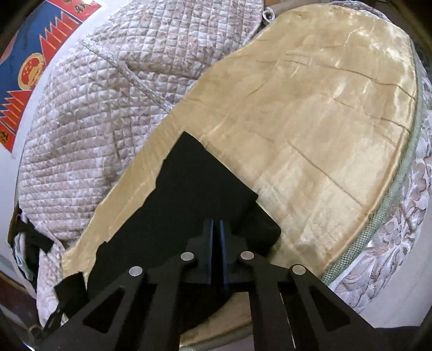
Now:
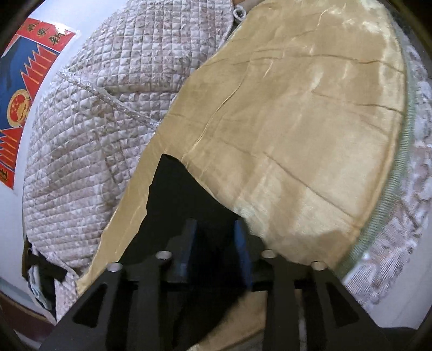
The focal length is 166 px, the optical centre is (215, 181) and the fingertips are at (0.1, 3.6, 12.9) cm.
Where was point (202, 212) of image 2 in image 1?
[220, 189]
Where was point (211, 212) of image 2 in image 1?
[233, 190]
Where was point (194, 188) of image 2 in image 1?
[215, 165]
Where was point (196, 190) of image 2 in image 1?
[217, 167]
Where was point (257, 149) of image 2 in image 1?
[281, 139]
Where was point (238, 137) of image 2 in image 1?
[262, 126]
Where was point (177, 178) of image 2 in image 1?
[196, 155]
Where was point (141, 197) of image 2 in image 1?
[147, 174]
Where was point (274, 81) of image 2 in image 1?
[300, 83]
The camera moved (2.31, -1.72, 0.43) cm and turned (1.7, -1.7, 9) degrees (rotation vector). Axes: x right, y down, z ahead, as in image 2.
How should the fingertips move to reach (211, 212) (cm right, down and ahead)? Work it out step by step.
Same point in image 1: (233, 190)
Lens distortion: small
Corrected for the turn = (233, 190) rotated by (-1.7, 1.7, -9) degrees = (240, 192)
Shift in x = 240 − 211 = 29 px
Pixels from centre = 240 − 215 = 25 px
Depth = (focal length × move right − pixels from centre × move ahead) ÷ shift = (166 × 2.31 − 25 × 0.43) ÷ 29 = (383.46 − 10.75) ÷ 29 = 372.71 ÷ 29 = 12.9 cm
Right of the camera ≈ -0.2 cm
Down from the camera ≈ 2.5 cm
From the fingertips = (right, down, depth) − fingertips = (-0.2, 2.5, 12.9) − (0.1, 3.6, 12.9) = (-0.3, -1.1, 0.0) cm
Between the fingers? maybe
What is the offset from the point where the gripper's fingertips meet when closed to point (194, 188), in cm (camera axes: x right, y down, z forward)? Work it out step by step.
Same point in image 1: (215, 165)
Lens distortion: small
Corrected for the turn = (215, 165) rotated by (-1.7, 1.7, -9) degrees = (218, 170)
Shift in x = 218 − 194 = 24 px
Pixels from centre = 218 − 215 = 3 px
Depth = (focal length × move right − pixels from centre × move ahead) ÷ shift = (166 × 2.31 − 3 × 0.43) ÷ 24 = (383.46 − 1.29) ÷ 24 = 382.17 ÷ 24 = 15.9 cm
Right of the camera = (x − centre x) × depth ÷ focal length = (194 − 215) × 15.9 ÷ 166 = -2.0 cm
Down from the camera = (y − centre y) × depth ÷ focal length = (188 − 181) × 15.9 ÷ 166 = 0.7 cm
From the fingertips = (right, down, depth) − fingertips = (-2.0, 0.7, 15.9) − (0.1, 3.6, 12.9) = (-2.1, -2.9, 3.0) cm
Between the fingers? no
